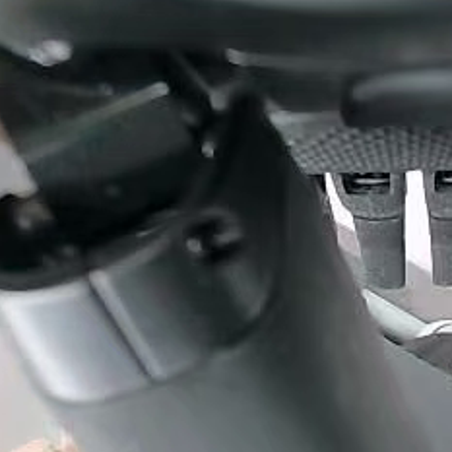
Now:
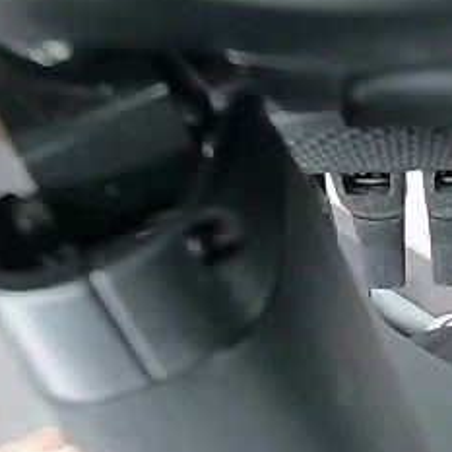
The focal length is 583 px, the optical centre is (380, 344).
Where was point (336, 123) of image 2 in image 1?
on the gripper
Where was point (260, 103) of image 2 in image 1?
on the gripper
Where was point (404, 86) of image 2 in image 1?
on the gripper
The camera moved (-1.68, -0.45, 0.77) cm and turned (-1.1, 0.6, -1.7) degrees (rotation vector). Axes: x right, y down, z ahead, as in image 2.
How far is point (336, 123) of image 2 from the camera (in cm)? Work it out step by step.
In image 1: it moves with the camera, so can't triangulate
Depth ≈ 7.3 cm
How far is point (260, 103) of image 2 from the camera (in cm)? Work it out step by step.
In image 1: it moves with the camera, so can't triangulate
Depth ≈ 6.1 cm
